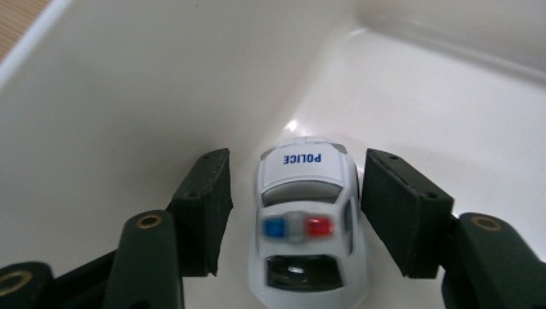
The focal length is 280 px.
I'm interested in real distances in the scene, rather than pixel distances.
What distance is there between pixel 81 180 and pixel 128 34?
0.038 metres

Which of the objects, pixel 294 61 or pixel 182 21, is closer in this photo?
pixel 182 21

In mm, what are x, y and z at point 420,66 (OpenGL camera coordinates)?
(67, 40, -127)

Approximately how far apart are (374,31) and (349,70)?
0.074ft

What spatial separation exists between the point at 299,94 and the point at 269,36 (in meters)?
0.039

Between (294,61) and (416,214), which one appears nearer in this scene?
(416,214)

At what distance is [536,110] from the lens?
0.365 feet

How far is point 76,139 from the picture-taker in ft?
0.211

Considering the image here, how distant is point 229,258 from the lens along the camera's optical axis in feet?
0.403

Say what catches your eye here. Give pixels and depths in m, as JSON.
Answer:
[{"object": "white toy police car", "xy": [307, 225], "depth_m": 0.080}]

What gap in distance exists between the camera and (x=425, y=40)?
0.415 ft

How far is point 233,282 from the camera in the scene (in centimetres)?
12.0

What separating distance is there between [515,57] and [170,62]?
13.3 cm

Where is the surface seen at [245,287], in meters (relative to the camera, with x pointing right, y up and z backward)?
(-0.012, -0.057, -0.118)

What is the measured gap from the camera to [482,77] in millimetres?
119

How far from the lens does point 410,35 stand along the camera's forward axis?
129mm

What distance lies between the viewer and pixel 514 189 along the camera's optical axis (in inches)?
4.17

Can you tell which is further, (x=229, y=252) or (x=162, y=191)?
(x=229, y=252)
